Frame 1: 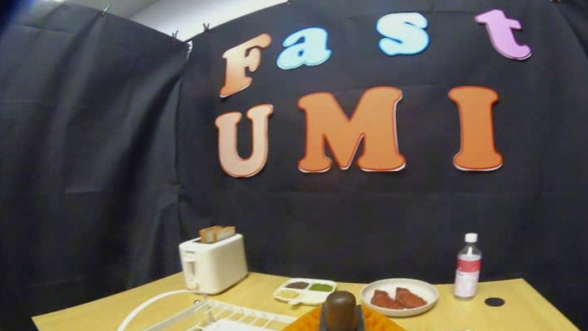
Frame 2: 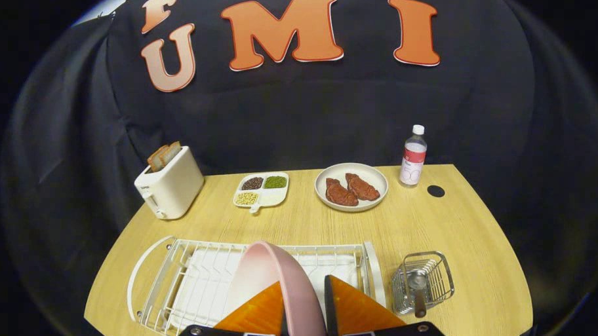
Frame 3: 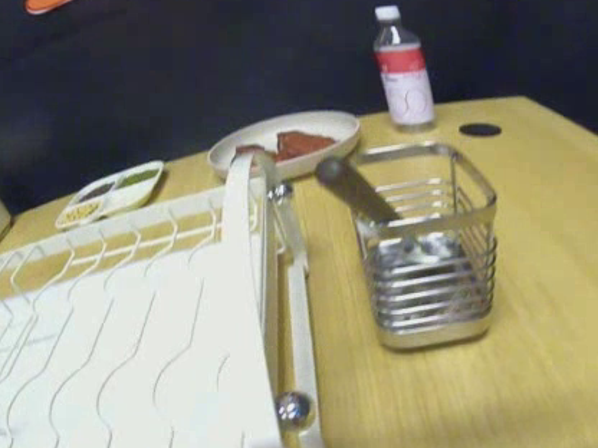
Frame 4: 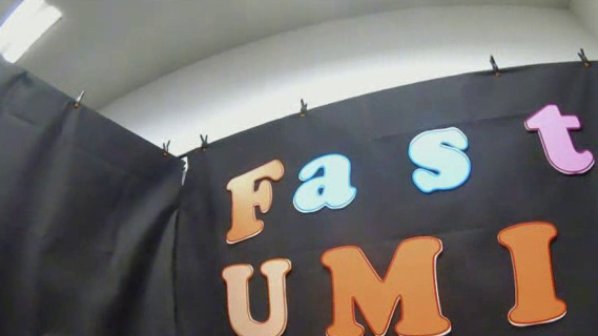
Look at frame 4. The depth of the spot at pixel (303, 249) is 101.7 cm.
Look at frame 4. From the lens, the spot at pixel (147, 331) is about 98.4 cm away.
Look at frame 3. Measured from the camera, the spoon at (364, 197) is 24.9 cm away.
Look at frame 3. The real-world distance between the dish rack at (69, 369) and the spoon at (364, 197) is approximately 25.8 cm.
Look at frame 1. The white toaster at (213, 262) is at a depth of 63.2 cm.
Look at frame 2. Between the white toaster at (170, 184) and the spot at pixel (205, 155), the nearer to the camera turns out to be the white toaster at (170, 184).
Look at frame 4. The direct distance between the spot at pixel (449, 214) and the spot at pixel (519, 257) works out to 23.9 cm.
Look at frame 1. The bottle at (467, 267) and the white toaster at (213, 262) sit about 64.4 cm from each other.
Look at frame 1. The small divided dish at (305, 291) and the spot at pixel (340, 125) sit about 59.5 cm from each other.
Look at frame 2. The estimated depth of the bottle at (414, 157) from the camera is 50.8 cm.
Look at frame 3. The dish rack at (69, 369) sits 31.1 cm from the camera.
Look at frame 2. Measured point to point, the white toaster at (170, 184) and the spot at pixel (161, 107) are 45.1 cm apart.
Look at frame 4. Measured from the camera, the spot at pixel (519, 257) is 71.9 cm away.
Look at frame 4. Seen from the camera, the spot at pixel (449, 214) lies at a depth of 87.1 cm.
